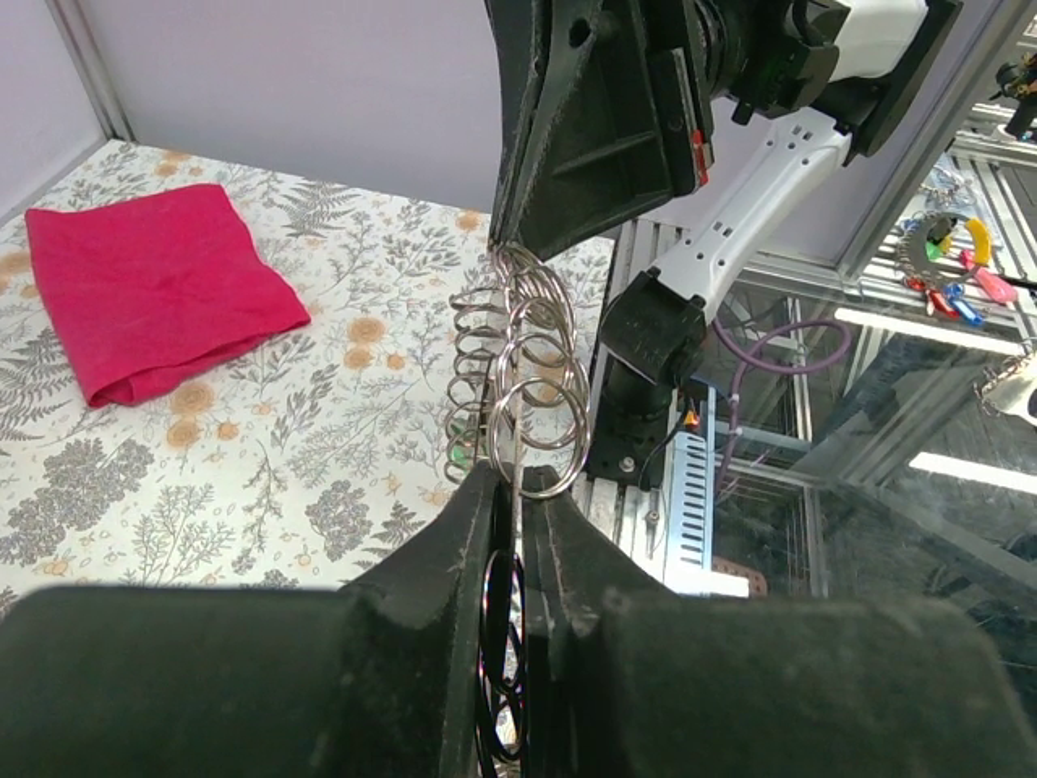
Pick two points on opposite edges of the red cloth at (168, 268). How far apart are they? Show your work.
Actual size ≈ 21.8 cm
Opposite edges: (54, 321), (249, 232)
Size in pixels = √((249 - 54)² + (321 - 232)²) = 214 px
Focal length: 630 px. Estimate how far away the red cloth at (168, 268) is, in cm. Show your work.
Depth = focal length × actual size / size in pixels = 630 × 21.8 / 214 = 64.2 cm
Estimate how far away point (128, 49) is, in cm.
80.4
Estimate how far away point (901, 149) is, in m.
0.69
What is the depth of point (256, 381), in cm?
61.8
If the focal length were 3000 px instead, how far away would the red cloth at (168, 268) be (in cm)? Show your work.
Depth = focal length × actual size / size in pixels = 3000 × 21.8 / 214 = 305.6 cm
